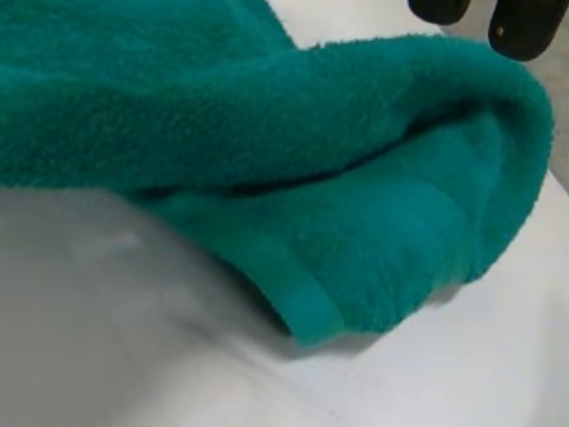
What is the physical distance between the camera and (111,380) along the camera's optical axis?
20.3cm

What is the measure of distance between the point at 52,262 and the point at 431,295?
207 mm

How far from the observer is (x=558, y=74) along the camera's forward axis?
659 millimetres

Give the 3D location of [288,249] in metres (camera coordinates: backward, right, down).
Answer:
(-0.260, 0.001, 0.013)

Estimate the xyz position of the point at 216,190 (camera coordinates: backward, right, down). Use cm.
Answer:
(-26.7, -2.5, -0.8)

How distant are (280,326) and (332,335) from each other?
19mm

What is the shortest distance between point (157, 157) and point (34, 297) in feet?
0.21

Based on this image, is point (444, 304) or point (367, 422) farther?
point (444, 304)

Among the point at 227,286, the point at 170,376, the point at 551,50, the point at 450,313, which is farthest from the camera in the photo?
the point at 551,50

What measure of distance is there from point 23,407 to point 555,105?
59.1 cm

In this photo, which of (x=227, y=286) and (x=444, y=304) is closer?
(x=227, y=286)

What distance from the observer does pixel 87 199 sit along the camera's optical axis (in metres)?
0.24

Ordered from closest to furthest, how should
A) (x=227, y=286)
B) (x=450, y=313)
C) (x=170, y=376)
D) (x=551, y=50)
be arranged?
1. (x=170, y=376)
2. (x=227, y=286)
3. (x=450, y=313)
4. (x=551, y=50)

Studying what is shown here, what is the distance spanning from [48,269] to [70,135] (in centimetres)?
4.2

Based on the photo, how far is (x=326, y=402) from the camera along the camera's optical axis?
263mm

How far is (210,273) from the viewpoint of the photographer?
26.0cm

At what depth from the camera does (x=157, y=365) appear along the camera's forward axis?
218 millimetres

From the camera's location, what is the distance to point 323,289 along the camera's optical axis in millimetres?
259

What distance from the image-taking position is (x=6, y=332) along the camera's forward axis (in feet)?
0.62

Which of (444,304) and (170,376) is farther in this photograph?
(444,304)

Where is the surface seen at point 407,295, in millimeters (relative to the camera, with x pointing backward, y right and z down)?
(-282, 47, 31)

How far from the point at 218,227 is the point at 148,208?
0.03 m

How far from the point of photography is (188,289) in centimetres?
24.7
